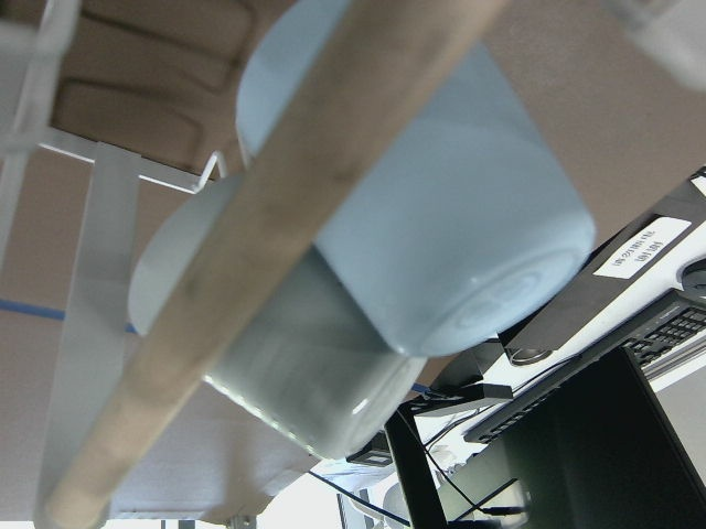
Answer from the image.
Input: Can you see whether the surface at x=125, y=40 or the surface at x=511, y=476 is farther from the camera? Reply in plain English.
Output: The surface at x=511, y=476 lies farther out.
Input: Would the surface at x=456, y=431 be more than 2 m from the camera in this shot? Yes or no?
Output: No.
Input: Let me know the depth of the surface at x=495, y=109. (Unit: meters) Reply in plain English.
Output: The depth is 0.114 m.
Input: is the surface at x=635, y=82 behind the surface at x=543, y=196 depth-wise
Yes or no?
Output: Yes.
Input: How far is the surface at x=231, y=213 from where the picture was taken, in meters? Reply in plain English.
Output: About 0.071 m.
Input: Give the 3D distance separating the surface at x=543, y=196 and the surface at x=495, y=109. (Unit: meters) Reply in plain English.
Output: Straight line: 0.023 m.
